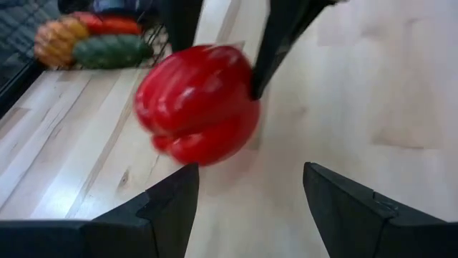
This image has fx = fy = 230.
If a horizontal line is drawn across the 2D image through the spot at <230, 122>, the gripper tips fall below it.
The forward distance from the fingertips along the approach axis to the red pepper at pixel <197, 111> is 3.0 centimetres.
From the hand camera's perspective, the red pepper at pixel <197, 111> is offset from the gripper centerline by 2.1 centimetres up.
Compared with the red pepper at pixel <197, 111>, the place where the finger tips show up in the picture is lower.
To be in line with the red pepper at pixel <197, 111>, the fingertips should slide 2.9 centimetres left.
